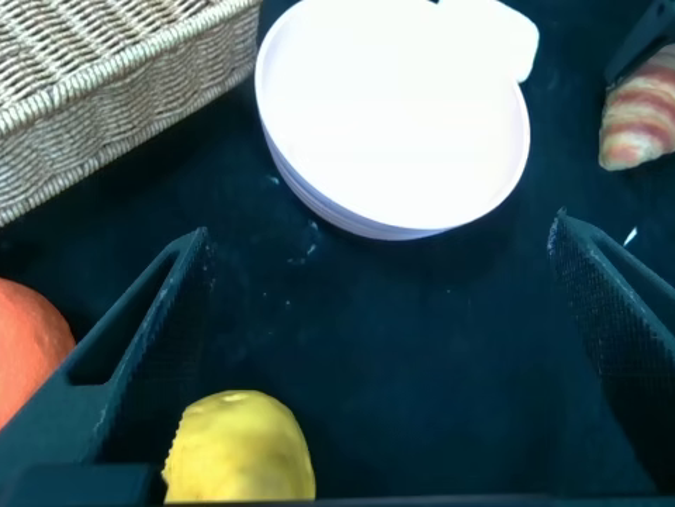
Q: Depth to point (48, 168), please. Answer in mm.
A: 229 mm.
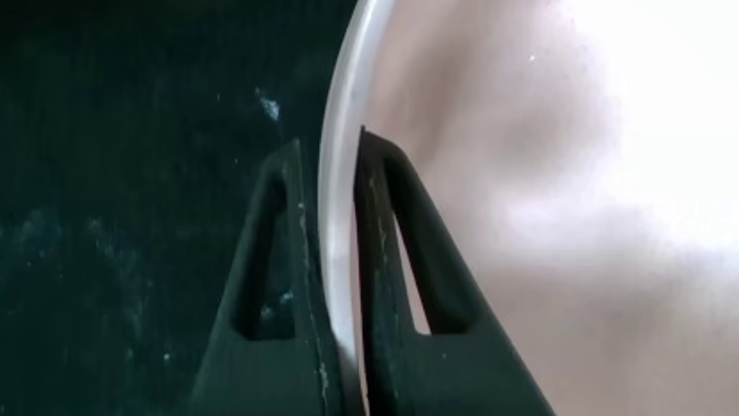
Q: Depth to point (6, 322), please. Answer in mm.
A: 138 mm.
